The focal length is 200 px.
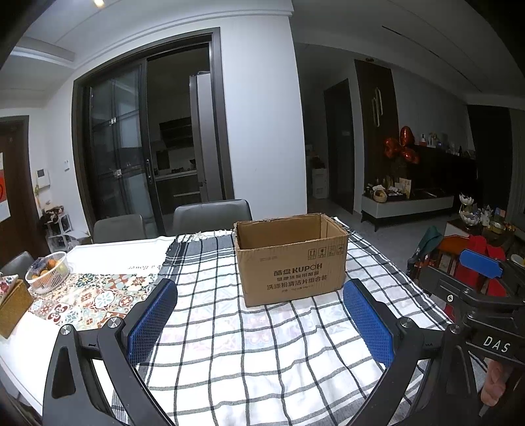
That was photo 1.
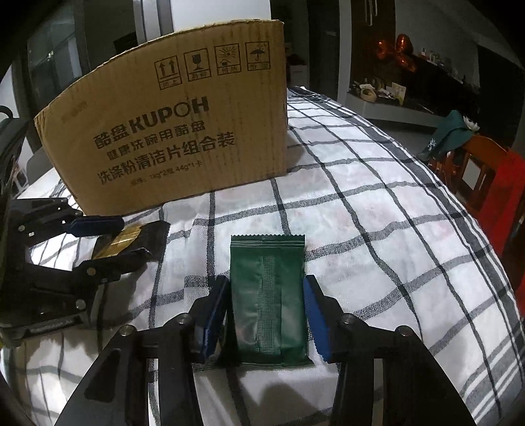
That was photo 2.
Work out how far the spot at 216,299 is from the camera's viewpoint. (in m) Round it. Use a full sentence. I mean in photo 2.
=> Measured from the camera, the spot at 216,299 is 0.1 metres away.
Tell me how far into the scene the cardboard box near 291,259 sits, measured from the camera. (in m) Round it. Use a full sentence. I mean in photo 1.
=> The cardboard box near 291,259 lies at roughly 0.4 metres from the camera.
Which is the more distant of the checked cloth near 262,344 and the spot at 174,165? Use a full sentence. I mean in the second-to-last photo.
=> In terms of distance to the camera, between the checked cloth near 262,344 and the spot at 174,165 the larger belongs to the spot at 174,165.
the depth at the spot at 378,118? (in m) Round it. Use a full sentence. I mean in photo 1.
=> The depth of the spot at 378,118 is 2.0 metres.
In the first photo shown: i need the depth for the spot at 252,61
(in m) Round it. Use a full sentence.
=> The distance from the camera to the spot at 252,61 comes out to 1.2 metres.
